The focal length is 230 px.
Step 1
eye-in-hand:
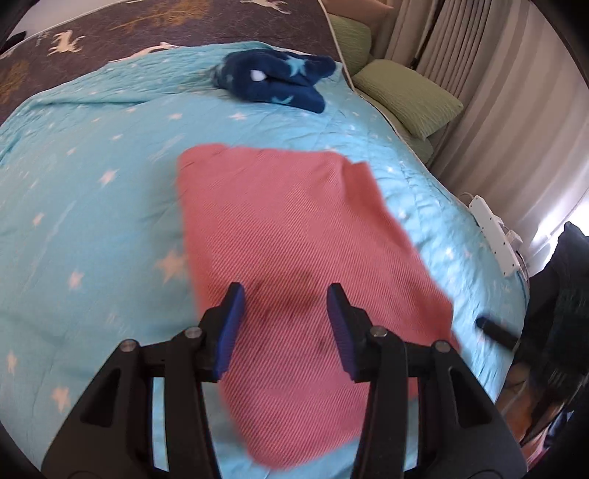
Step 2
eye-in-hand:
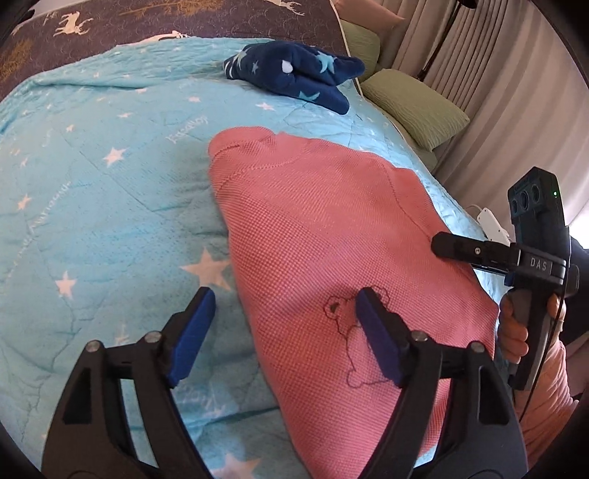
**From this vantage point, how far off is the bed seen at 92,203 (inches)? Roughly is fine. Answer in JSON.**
{"result_in": 5}

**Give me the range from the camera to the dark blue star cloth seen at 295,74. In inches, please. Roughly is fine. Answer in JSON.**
{"result_in": 13}

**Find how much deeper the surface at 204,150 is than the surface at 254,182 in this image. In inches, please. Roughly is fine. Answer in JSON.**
{"result_in": 3}

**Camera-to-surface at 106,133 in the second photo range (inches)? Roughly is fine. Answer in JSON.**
{"result_in": 8}

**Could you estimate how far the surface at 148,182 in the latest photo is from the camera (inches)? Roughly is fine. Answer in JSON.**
{"result_in": 6}

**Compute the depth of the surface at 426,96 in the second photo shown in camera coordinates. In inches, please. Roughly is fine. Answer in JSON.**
{"result_in": 29}

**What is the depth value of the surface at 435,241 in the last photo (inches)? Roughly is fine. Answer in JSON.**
{"result_in": 6}

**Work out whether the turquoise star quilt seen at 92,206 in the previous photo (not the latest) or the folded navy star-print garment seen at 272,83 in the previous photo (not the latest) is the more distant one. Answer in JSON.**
{"result": "folded navy star-print garment"}

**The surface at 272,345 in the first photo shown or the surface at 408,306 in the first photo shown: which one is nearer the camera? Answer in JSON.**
{"result": "surface at 272,345 in the first photo shown"}

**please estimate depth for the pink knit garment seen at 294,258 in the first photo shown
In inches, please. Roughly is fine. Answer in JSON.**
{"result_in": 6}

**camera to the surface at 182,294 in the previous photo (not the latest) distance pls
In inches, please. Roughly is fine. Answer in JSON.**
{"result_in": 6}

